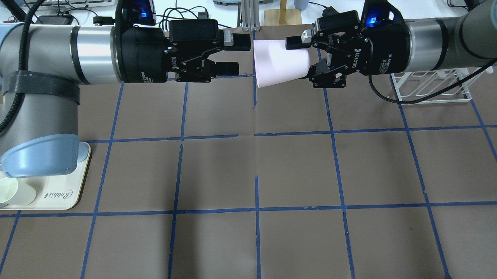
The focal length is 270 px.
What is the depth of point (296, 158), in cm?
84.0
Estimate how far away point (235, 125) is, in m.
0.90
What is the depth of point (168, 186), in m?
0.83
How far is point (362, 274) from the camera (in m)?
0.70
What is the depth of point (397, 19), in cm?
41.1
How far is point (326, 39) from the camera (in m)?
0.41
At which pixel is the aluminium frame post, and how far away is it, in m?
(250, 8), 0.972 m
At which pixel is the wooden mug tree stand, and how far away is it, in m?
(282, 16), 1.141 m
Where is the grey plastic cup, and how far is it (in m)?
(26, 194), 0.807 m
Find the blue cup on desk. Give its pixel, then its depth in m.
(300, 5), 1.179 m
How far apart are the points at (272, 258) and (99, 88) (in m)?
0.84
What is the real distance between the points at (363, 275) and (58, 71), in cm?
77.7
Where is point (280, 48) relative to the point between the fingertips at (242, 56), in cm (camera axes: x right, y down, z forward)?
5.9, -1.5, 0.9
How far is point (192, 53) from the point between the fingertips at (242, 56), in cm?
8.0
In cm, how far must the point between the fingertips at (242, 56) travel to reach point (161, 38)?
11.9
